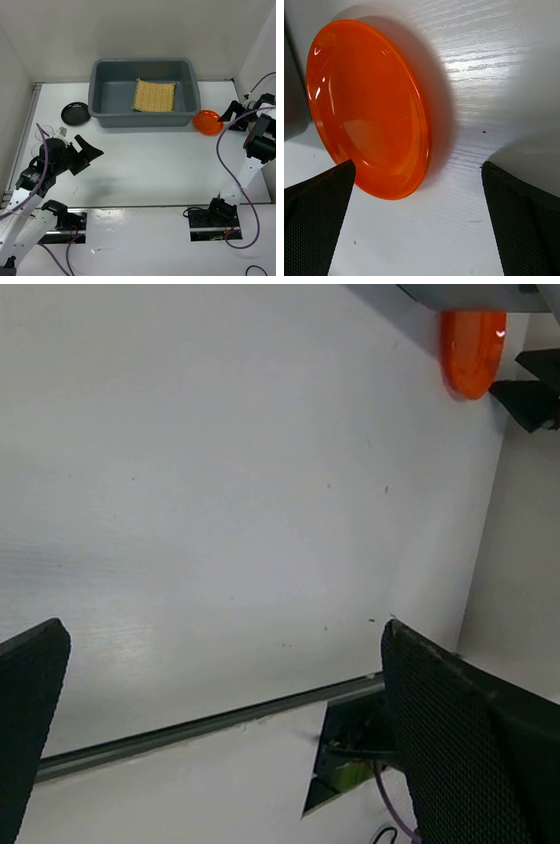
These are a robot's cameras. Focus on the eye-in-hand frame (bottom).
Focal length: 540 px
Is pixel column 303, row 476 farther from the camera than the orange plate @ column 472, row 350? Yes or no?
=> No.
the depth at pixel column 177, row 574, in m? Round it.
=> Around 0.36 m.
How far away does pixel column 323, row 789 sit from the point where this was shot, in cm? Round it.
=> Around 59 cm.
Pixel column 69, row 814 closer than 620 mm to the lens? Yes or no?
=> Yes.
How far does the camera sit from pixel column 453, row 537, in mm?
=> Around 730 mm.
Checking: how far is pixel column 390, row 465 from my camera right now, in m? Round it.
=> Around 0.56 m.
